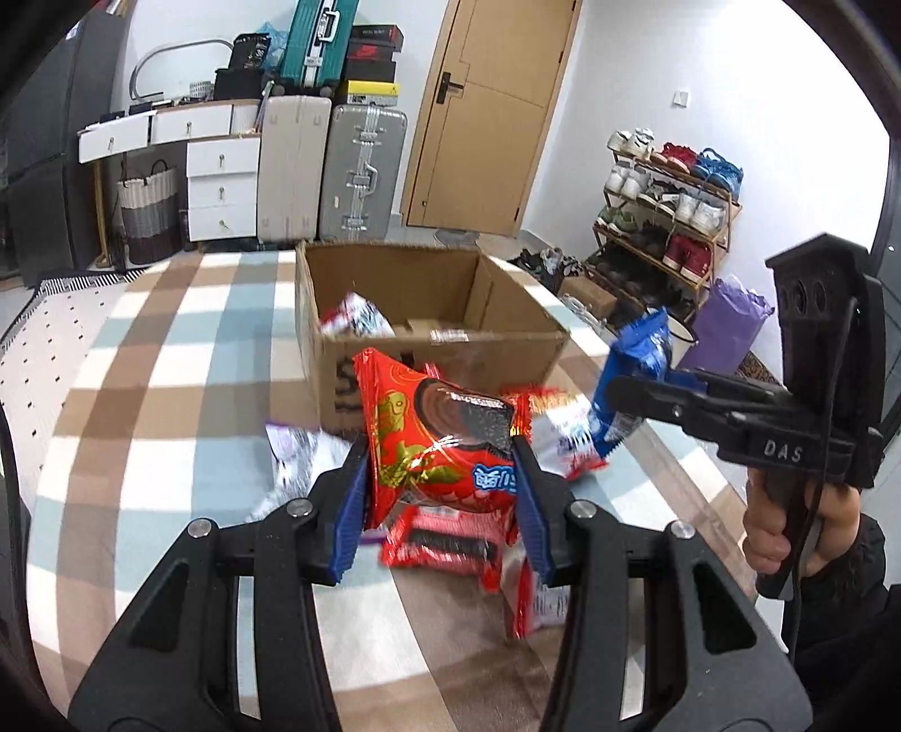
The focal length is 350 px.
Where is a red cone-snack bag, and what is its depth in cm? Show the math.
Position in the image: (439, 438)
Opposite edges: (369, 438), (512, 426)
Size in the image = √((512 - 369)² + (438 - 426)²) = 144 px
Physical size ≈ 4.9 cm
Depth = focal length · physical size / size in the image = 350 · 4.9 / 144 = 11.9 cm
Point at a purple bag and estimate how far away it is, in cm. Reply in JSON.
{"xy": [733, 313], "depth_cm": 111.6}
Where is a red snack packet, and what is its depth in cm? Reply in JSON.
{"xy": [449, 540], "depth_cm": 21.0}
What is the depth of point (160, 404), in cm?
27.0
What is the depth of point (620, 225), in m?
1.730
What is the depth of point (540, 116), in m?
2.244
